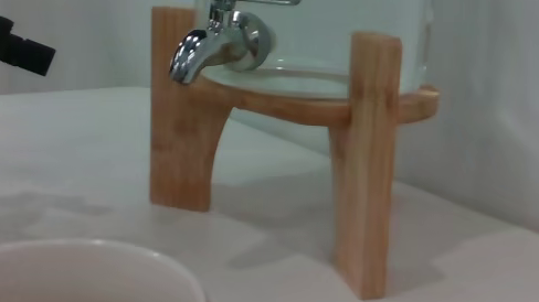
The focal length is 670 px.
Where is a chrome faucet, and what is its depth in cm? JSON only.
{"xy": [236, 39], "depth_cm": 36.6}
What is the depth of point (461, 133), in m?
0.525
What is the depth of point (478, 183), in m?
0.521
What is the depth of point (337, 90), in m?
0.375
